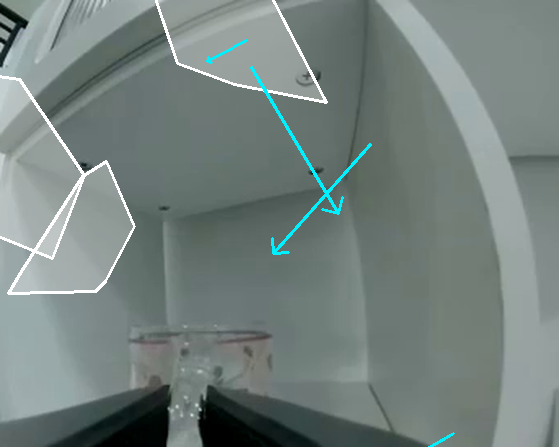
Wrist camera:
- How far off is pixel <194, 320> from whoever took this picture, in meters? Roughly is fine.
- 0.30 meters.
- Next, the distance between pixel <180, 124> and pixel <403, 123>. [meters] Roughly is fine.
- Just about 0.14 meters.
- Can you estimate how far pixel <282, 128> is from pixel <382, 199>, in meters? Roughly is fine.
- approx 0.09 meters
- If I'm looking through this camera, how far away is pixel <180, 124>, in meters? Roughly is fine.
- About 0.16 meters.
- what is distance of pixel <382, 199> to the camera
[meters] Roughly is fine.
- Approximately 0.18 meters.
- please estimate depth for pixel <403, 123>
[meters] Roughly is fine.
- Around 0.12 meters.
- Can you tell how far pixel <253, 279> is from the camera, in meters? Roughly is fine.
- Approximately 0.30 meters.
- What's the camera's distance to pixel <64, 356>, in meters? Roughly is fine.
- It's 0.13 meters away.
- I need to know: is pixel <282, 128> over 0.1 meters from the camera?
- Yes
